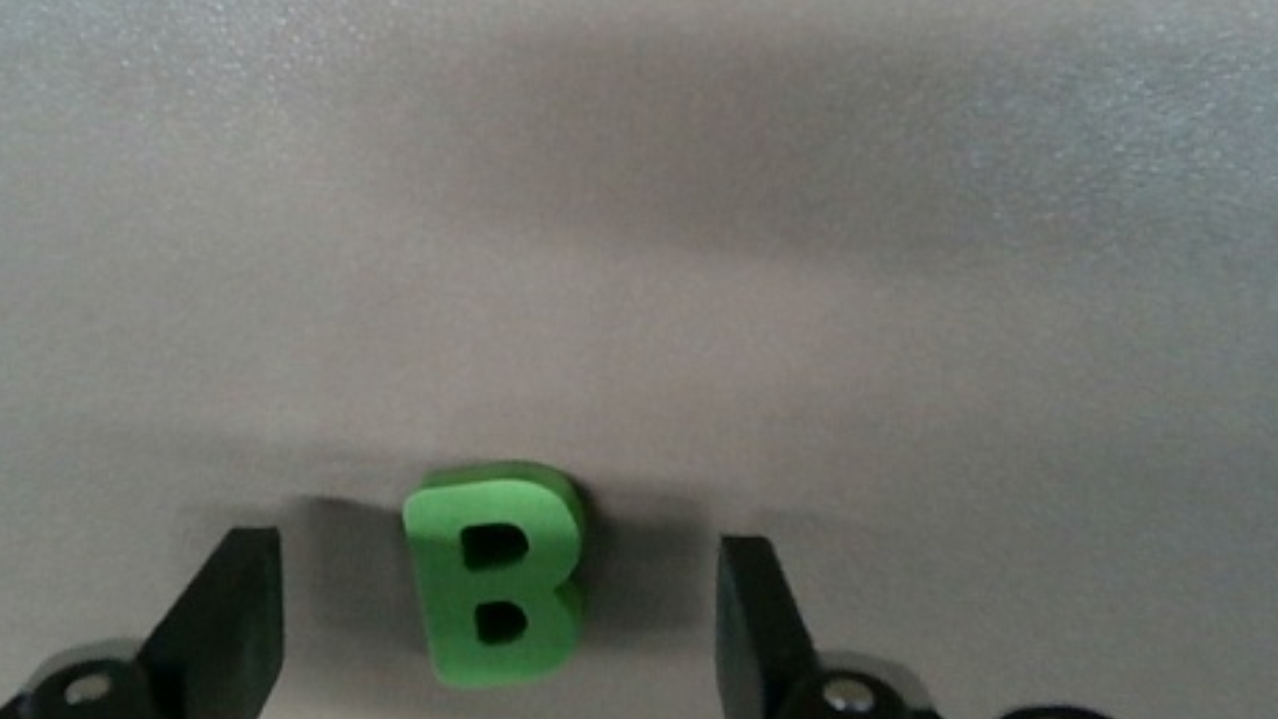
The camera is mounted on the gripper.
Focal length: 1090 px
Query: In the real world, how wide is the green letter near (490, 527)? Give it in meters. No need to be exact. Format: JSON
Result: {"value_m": 0.02}
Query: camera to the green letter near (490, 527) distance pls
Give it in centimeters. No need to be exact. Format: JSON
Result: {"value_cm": 16}
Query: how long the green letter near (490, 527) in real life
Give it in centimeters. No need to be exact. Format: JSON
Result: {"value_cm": 3}
